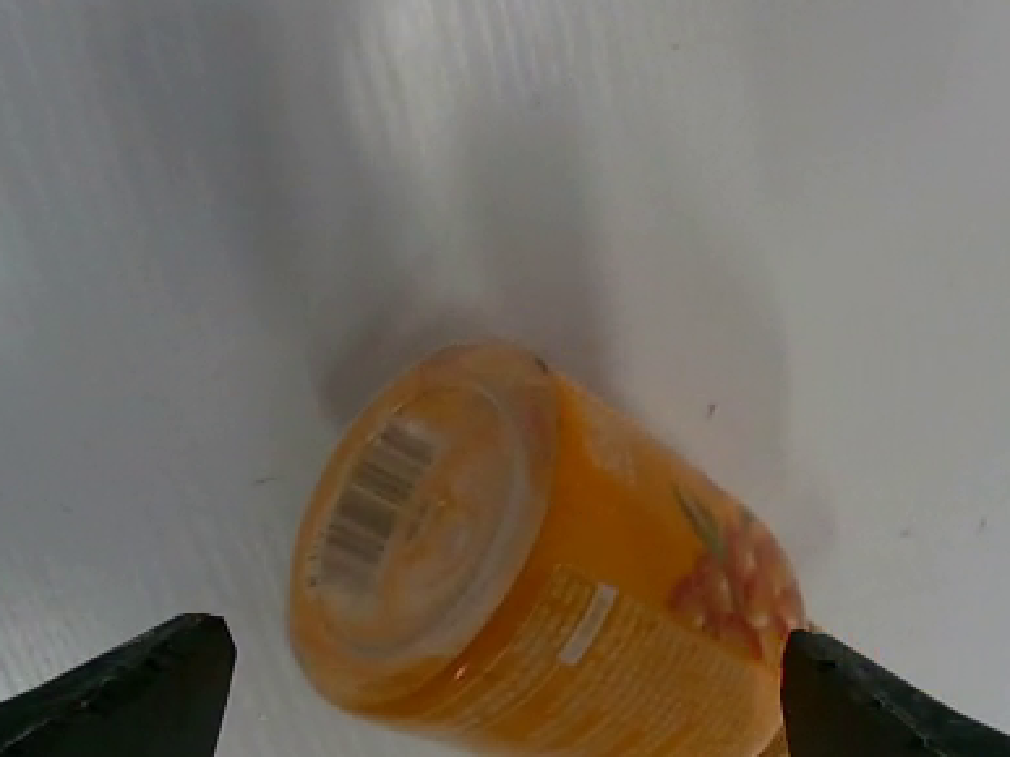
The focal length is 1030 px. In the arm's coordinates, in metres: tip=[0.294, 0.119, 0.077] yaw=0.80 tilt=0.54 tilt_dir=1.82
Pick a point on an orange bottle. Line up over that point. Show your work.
Orange bottle: at (525, 588)
Spot straight below the gripper: (497, 647)
Gap right in the image: about 0.003 m
Gap up in the image: about 0.013 m
Image right, in the arm's axes = (cos(yaw), sin(yaw)) = (cos(0.80), sin(0.80)) = (0.697, 0.717)
Image up, in the arm's axes = (-sin(yaw), cos(yaw)) = (-0.717, 0.697)
Move = gap right * image right + gap up * image up = 0.003 * (0.697, 0.717) + 0.013 * (-0.717, 0.697) = (-0.007, 0.011) m
Goal = tip + move = (0.294, 0.119) + (-0.007, 0.011) = (0.287, 0.130) m
Length of the move = sqrt((-0.007)^2 + 0.011^2) = 0.013 m
Lined up before moving (within 0.02 m)? 0.013 < 0.02, so yes
